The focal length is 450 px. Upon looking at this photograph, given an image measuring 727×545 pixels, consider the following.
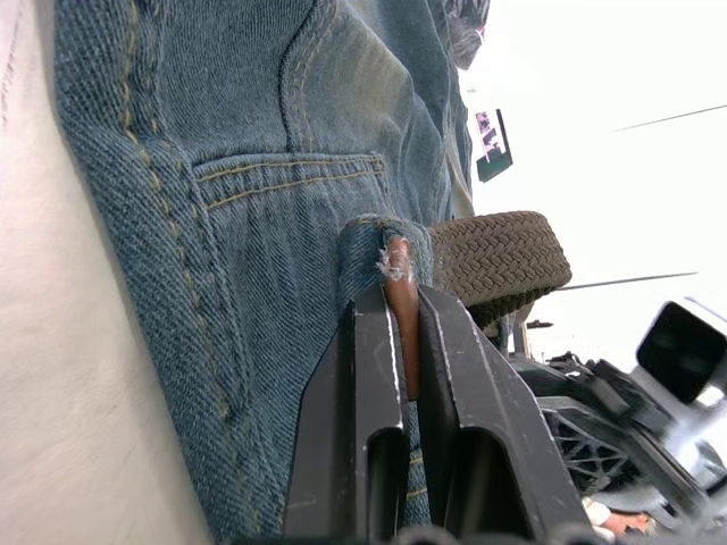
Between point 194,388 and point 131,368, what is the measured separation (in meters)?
0.011

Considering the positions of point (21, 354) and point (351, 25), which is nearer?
point (21, 354)

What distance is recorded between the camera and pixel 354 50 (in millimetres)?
166

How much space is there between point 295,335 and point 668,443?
0.204 meters

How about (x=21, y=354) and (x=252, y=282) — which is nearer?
(x=21, y=354)

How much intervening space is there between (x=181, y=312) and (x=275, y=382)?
3.0 centimetres

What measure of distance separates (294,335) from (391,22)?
209mm

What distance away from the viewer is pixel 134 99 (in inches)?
3.15

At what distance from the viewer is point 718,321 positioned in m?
0.209

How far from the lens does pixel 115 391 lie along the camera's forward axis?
2.88 inches

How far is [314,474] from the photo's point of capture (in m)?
0.056

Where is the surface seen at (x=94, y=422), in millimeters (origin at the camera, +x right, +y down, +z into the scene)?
(-43, 24, 70)

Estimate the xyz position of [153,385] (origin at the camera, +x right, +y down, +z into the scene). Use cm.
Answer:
(-3.7, 2.0, 7.8)

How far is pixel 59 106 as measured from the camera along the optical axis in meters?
0.072

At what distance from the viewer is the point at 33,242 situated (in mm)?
66

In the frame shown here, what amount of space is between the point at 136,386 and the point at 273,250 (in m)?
0.045

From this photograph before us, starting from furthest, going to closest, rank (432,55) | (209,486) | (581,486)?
(432,55) > (581,486) > (209,486)

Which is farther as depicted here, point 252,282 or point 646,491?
point 646,491

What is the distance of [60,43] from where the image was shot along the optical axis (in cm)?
7.1

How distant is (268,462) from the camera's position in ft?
0.295

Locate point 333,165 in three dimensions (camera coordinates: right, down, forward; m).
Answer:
(-0.010, -0.035, 0.146)

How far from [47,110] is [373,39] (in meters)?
0.147

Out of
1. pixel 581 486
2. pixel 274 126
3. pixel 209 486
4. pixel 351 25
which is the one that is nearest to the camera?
pixel 209 486
